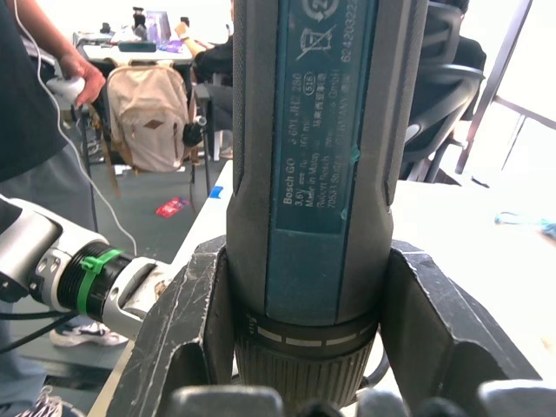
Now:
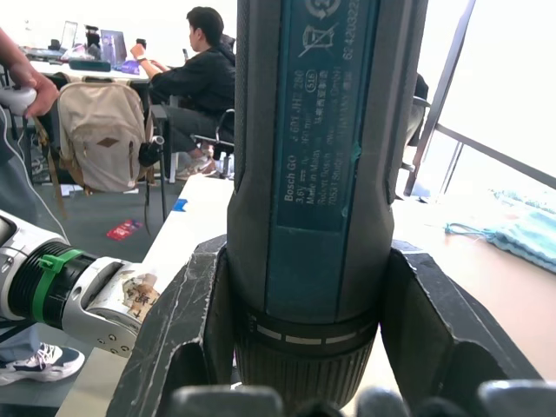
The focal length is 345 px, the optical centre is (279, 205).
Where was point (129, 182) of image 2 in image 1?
[175, 163]
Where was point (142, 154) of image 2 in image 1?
[186, 134]
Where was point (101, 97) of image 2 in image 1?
[146, 80]
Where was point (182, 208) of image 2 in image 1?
[217, 196]
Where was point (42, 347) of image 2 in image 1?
hidden
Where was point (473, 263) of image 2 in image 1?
[524, 257]
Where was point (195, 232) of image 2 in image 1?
hidden
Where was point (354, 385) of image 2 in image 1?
on the gripper
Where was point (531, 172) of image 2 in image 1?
out of view
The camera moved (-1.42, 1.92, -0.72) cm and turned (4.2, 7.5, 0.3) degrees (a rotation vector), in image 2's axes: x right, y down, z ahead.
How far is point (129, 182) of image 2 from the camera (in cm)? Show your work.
Match in image 1: (175, 163)
Lens distortion: small
Without the rotation = (175, 163) rotated by (-4.2, -7.5, -0.3) degrees = (124, 188)
Shift in y = 188 - 182 = 6 px, too small to triangulate
Estimated depth ~ 133.4 cm
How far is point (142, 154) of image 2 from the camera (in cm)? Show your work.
Match in image 1: (186, 134)
Lens distortion: small
Without the rotation = (186, 134) rotated by (-4.2, -7.5, -0.3) degrees = (137, 158)
Shift in x = 137 - 142 = -5 px, too small to triangulate
Estimated depth ~ 128.3 cm
